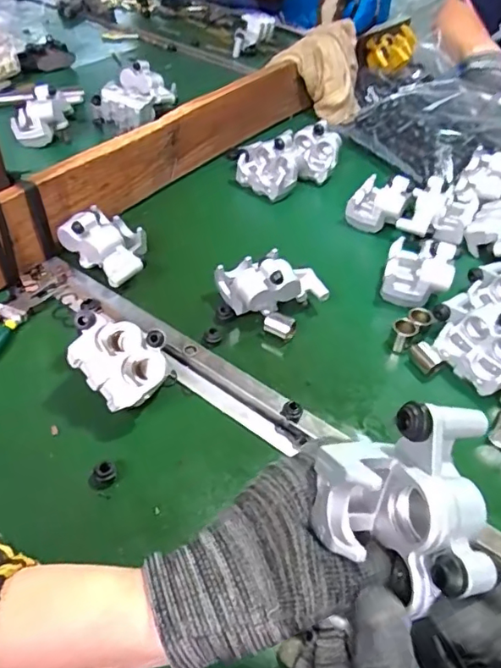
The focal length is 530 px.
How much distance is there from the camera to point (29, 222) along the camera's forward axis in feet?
1.805

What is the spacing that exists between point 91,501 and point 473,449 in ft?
1.095

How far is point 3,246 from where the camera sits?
1.770 ft

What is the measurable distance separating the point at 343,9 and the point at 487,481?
0.800m

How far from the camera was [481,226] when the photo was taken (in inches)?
25.33

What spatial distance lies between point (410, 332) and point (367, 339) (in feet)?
0.166

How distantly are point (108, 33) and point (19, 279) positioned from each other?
2.656 feet

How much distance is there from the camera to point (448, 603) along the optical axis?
0.230 meters

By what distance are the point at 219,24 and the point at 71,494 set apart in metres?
1.183

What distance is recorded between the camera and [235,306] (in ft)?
1.808

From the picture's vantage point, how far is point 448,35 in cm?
102.7

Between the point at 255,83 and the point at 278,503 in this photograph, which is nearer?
the point at 278,503

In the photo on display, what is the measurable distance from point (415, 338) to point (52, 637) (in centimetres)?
41.1

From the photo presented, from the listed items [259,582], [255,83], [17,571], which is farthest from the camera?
[255,83]

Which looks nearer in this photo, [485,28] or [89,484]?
[89,484]

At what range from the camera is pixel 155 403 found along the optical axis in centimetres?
49.1

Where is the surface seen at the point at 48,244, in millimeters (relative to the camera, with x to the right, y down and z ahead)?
(-221, -98, 585)

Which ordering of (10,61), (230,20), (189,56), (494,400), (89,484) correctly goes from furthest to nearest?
(230,20)
(189,56)
(10,61)
(494,400)
(89,484)

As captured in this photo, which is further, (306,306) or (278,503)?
(306,306)

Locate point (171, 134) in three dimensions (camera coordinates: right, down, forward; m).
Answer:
(-0.100, -0.252, 0.671)

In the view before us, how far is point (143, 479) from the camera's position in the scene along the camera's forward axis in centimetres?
44.2

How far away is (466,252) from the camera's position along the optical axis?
0.662 m

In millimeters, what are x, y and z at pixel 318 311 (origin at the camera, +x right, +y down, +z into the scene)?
(75, -25, 582)
